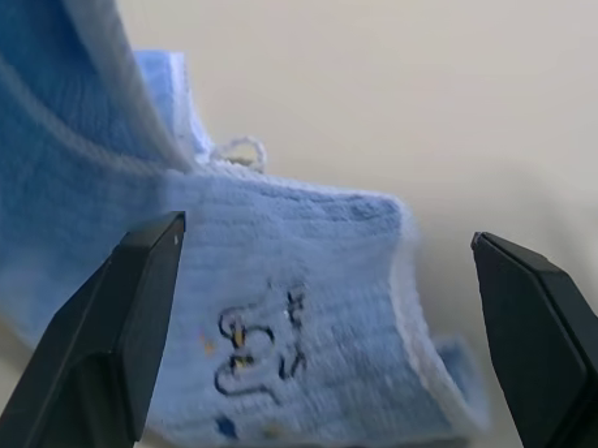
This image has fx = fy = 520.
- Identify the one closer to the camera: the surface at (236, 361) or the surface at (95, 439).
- The surface at (95, 439)
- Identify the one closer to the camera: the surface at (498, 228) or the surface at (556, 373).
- The surface at (556, 373)
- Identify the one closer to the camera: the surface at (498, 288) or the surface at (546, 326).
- The surface at (546, 326)
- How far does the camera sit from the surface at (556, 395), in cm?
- About 8.8 cm
